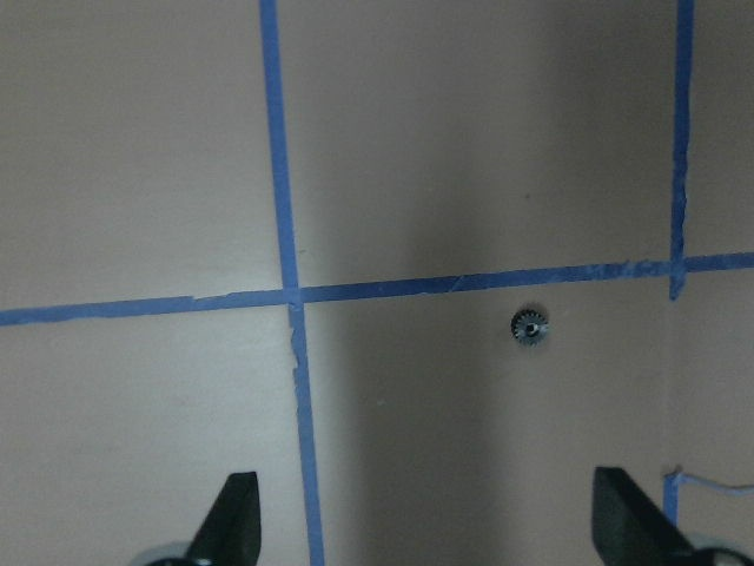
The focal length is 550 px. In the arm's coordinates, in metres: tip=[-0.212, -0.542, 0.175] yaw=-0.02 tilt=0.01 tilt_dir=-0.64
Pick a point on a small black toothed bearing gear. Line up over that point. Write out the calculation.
Small black toothed bearing gear: pixel (530, 327)
Where the gripper would land: (398, 338)
Gap right in the picture ≈ 0.085 m
Gap up in the picture ≈ 0.006 m
Picture right, in the arm's axes = (cos(yaw), sin(yaw)) = (cos(-0.02), sin(-0.02)) = (1.000, -0.020)
Picture up, in the arm's axes = (-sin(yaw), cos(yaw)) = (0.020, 1.000)
Move = gap right × picture right + gap up × picture up = 0.085 × (1.000, -0.020) + 0.006 × (0.020, 1.000) = (0.085, 0.004) m
New position = tip + move = (-0.212, -0.542) + (0.085, 0.004) = (-0.127, -0.538) m
Distance to move = √(0.085² + 0.004²) = 0.085 m
Lined up before moving (within 0.02 m)? 0.085 ≥ 0.02, so no
